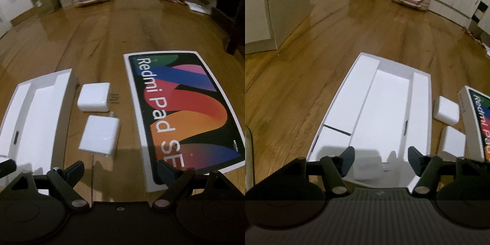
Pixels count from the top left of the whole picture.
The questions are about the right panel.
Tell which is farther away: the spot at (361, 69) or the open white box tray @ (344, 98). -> spot at (361, 69)
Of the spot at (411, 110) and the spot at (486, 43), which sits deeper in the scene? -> spot at (486, 43)
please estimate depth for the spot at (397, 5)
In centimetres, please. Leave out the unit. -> 69.4
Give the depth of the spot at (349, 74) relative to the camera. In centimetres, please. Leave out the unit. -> 26.2
